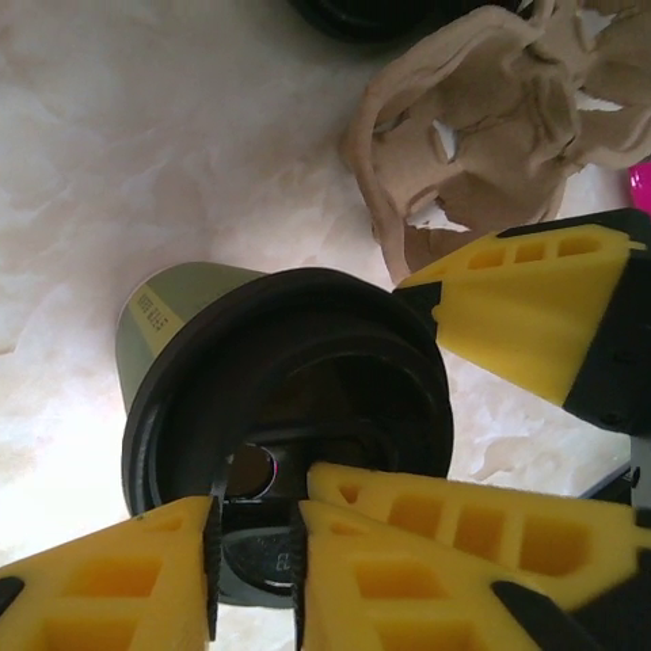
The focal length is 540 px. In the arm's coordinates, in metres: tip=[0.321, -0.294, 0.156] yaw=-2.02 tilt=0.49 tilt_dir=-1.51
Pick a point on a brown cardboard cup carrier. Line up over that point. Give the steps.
Brown cardboard cup carrier: at (492, 109)
Spot straight below the gripper: (227, 487)
Error right in the image ≈ 0.166 m
Error up in the image ≈ 0.099 m
Image right, in the arm's axes = (cos(yaw), sin(yaw)) = (cos(-2.02), sin(-2.02)) = (-0.434, -0.901)
Image up, in the arm's axes = (-sin(yaw), cos(yaw)) = (0.901, -0.434)
Move = error right × image right + error up × image up = 0.166 × (-0.434, -0.901) + 0.099 × (0.901, -0.434) = (0.017, -0.193) m
New position = tip + move = (0.321, -0.294) + (0.017, -0.193) = (0.338, -0.487) m
Distance to move = √(0.017² + (-0.193)²) = 0.194 m
Lined up already (within 0.02 m)? 0.194 ≥ 0.02, so no
